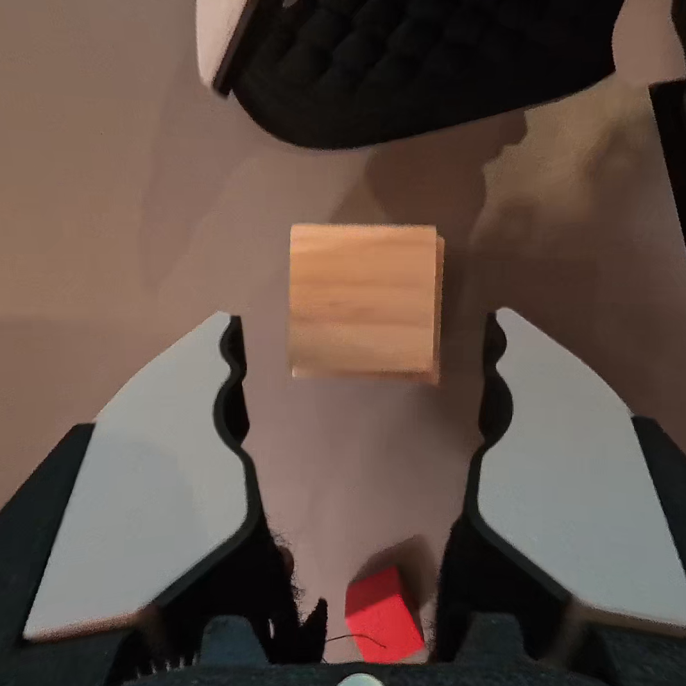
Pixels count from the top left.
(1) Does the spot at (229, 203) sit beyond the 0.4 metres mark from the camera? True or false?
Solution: False
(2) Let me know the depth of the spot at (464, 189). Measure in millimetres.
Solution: 222 millimetres
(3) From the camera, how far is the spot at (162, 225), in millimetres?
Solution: 228 millimetres
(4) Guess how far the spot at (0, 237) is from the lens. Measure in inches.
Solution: 9.1 inches
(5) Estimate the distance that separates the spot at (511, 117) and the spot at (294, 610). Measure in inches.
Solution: 9.3 inches
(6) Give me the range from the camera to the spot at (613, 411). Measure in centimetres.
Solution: 9.0 centimetres
